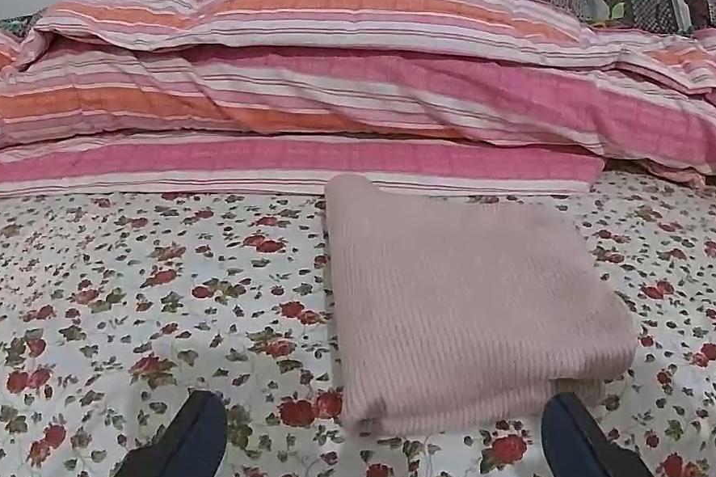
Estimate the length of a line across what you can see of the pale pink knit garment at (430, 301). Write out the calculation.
Actual span ~ 18.7 cm
Endpoints: (334, 310), (606, 285)
Span in pixels = sqrt((606 - 334)**2 + (310 - 285)**2) = 273 px
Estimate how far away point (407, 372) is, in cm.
27.6
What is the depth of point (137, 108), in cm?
55.6
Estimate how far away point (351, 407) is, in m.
0.273
